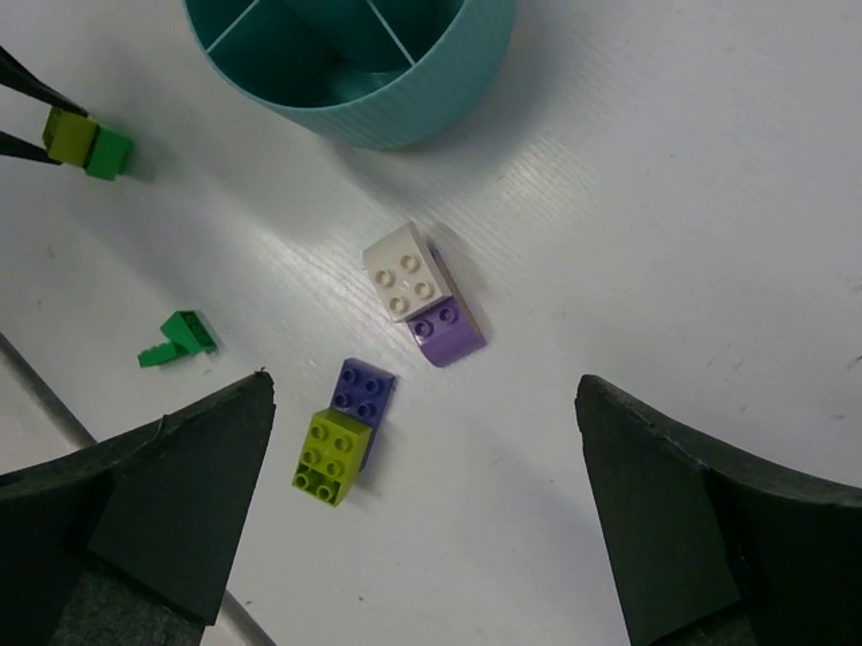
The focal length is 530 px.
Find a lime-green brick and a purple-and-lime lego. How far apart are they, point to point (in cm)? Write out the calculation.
Lime-green brick: at (337, 440), depth ≈ 30.5 cm
Purple-and-lime lego: at (364, 389), depth ≈ 31.8 cm
Gap in the image plane ≈ 3.1 cm
Depth gap = 31.8 - 30.5 = 1.3 cm
Distance = sqrt(gap in the image plane^2 + depth gap^2) = sqrt(3.1^2 + 1.3^2) = 3.4 cm
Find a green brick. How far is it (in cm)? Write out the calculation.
Pixel: (112, 147)
Edges: (102, 178), (118, 132)
Apparent size = sqrt((118 - 102)^2 + (178 - 132)^2) = 49 px
True size ≈ 3.2 cm
Distance from the camera = focal length * true size / apparent size = 530 * 3.2 / 49 = 34.6 cm
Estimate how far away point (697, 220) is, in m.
0.273
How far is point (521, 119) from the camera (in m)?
0.295
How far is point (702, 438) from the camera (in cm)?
9.7
